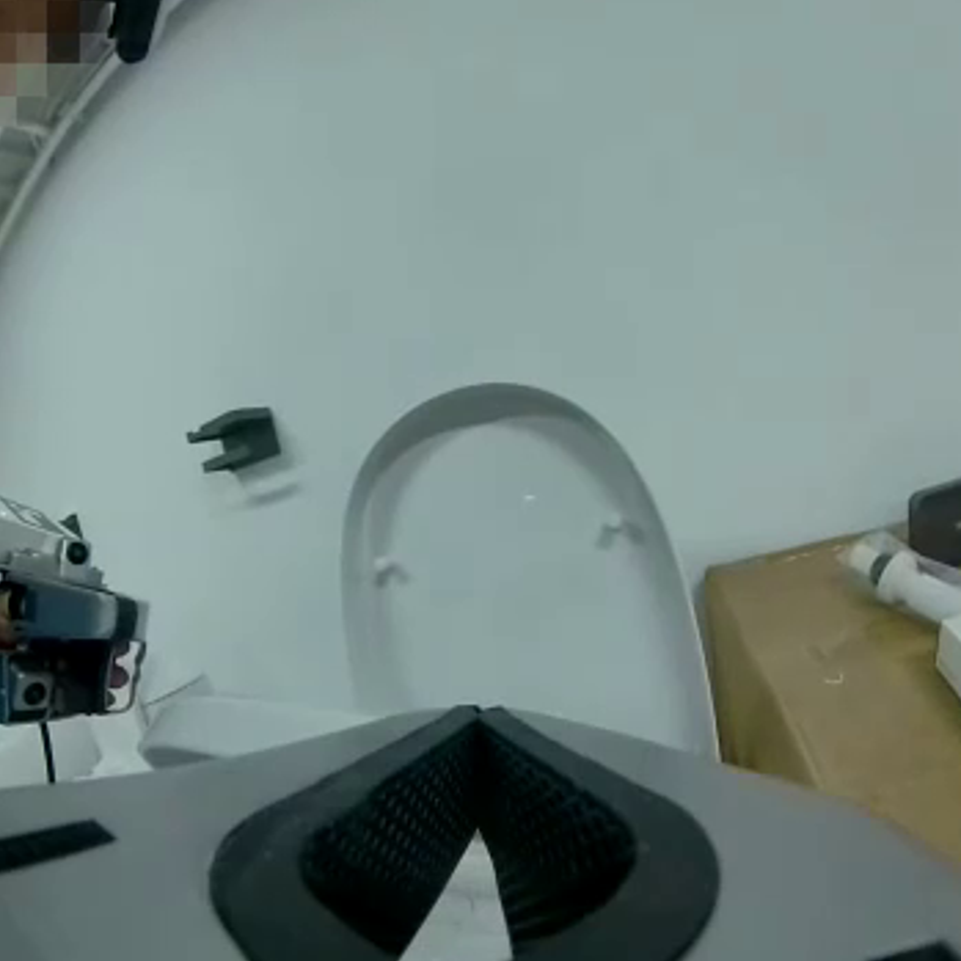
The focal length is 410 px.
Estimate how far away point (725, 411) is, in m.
0.548
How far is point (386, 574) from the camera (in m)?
0.477
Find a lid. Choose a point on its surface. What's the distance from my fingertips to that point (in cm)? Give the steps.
Where the fingertips would meet: pixel (451, 696), depth ≈ 10.7 cm
Lid: pixel (502, 565), depth ≈ 44.0 cm
Ahead = object depth - fingertip depth = 44.0 - 10.7 = 33.3 cm
Right of the fingertips ≈ 3.4 cm
Down from the fingertips ≈ 1.6 cm
Straight-line distance = √(ahead² + right² + down²) = √(33.3² + 3.4² + 1.6²) = 33.5 cm
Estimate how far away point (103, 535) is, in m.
1.060
